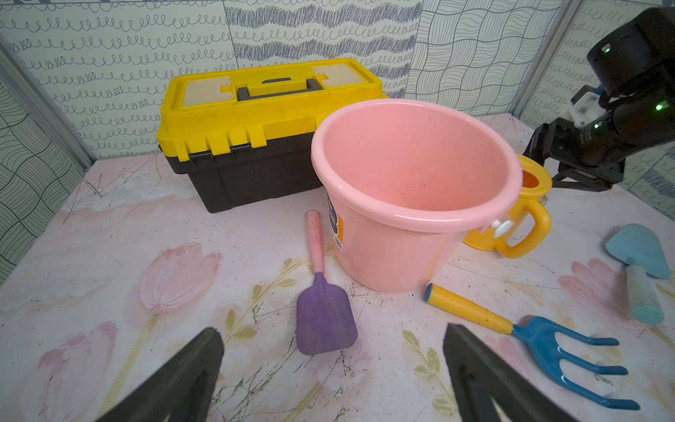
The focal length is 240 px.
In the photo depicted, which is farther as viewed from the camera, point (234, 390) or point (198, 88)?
point (198, 88)

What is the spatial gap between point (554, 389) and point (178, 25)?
0.772 metres

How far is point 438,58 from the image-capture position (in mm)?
602

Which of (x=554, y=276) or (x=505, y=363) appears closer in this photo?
(x=505, y=363)

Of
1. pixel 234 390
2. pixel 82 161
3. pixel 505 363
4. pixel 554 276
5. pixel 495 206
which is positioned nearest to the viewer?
pixel 505 363

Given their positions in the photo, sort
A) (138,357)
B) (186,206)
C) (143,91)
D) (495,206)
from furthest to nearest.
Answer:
(143,91) → (186,206) → (138,357) → (495,206)

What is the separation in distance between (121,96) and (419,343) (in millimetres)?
713

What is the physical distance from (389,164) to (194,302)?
341mm

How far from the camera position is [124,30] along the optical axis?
0.440 m

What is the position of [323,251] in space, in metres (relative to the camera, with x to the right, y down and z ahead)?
(-0.016, 0.070, 0.383)

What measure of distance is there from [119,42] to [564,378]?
834 millimetres

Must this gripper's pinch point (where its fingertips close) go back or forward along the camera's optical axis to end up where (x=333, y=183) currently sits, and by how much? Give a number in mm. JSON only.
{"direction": "forward", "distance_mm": 118}

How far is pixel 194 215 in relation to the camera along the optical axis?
1.422 ft

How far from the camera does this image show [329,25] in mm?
504

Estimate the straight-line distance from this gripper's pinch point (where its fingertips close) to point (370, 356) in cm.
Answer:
22.9

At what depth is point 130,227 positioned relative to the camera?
1.359ft

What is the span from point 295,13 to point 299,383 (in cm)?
59.3

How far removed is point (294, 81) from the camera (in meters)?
0.389

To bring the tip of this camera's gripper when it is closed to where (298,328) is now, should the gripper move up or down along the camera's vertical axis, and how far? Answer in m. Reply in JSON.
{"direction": "down", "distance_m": 0.088}

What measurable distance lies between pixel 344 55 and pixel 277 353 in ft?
1.857

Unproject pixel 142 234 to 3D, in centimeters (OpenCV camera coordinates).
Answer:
(-32.5, 4.7, 40.4)

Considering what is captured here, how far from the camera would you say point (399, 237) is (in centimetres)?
21.4

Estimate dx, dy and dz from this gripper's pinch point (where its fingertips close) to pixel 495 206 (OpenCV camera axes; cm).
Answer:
(13.2, -4.9, 9.7)

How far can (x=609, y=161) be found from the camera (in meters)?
0.310

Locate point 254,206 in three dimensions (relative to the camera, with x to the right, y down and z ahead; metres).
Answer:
(-0.149, 0.002, 0.449)

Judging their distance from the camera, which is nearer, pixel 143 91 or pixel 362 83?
pixel 362 83

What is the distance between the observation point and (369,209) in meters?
0.193
